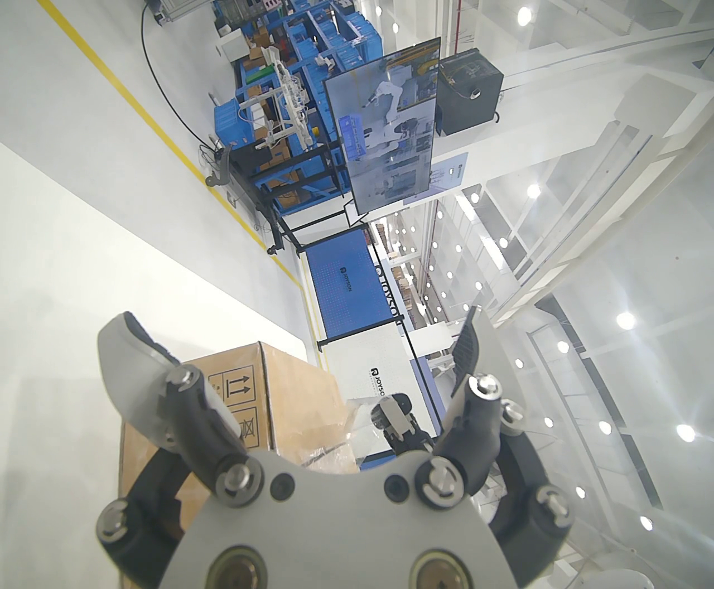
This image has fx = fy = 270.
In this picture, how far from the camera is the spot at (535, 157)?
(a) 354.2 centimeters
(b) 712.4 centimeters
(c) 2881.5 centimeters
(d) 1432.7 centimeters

a

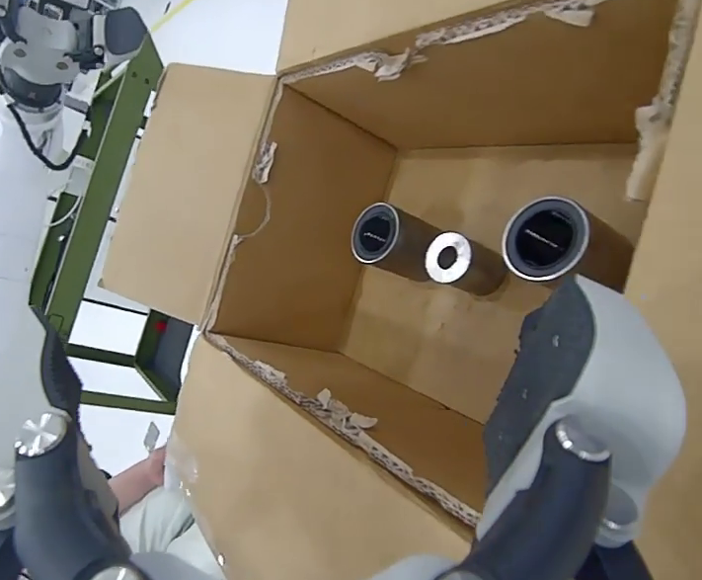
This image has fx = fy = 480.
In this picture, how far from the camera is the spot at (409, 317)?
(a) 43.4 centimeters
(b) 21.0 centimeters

a

